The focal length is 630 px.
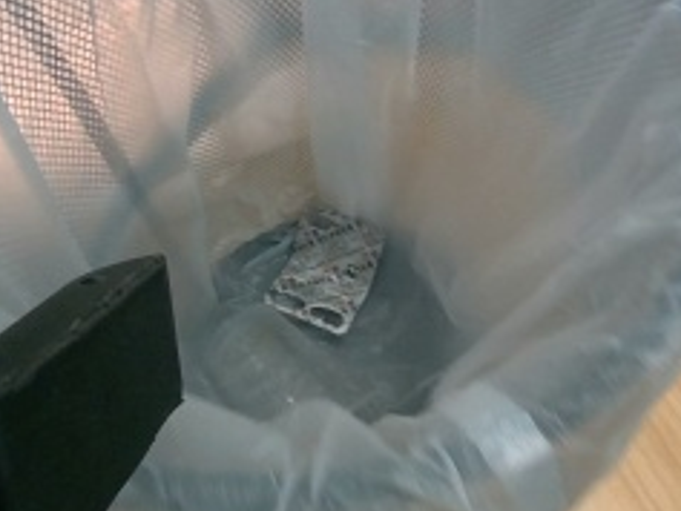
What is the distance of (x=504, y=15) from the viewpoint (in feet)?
0.783

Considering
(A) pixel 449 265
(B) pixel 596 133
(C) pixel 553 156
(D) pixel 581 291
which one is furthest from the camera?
(A) pixel 449 265

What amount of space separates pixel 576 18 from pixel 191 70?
0.166m

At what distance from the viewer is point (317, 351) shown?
392mm

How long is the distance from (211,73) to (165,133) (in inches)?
1.38

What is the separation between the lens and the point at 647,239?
14.7 centimetres

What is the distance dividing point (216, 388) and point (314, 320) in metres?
0.070

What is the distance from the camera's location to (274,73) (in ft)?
1.004

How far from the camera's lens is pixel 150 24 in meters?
0.255

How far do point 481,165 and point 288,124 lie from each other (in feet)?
0.353

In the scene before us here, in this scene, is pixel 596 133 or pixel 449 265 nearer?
pixel 596 133

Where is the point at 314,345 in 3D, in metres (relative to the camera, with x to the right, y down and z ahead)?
(-0.015, 0.056, 0.394)

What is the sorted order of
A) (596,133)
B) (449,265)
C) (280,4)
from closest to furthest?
(596,133) → (280,4) → (449,265)

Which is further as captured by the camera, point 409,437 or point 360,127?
point 360,127

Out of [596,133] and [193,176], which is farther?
[193,176]

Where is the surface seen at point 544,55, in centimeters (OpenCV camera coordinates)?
(7.9, -7.7, 23.2)

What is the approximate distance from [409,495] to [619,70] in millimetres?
158

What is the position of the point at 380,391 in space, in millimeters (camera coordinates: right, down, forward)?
(25, 82, 379)

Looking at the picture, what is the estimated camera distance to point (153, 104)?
0.929 ft

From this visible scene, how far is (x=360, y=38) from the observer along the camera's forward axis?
0.277 m

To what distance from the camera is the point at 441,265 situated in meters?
0.368

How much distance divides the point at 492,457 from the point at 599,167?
5.34 inches

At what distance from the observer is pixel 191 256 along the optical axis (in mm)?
358
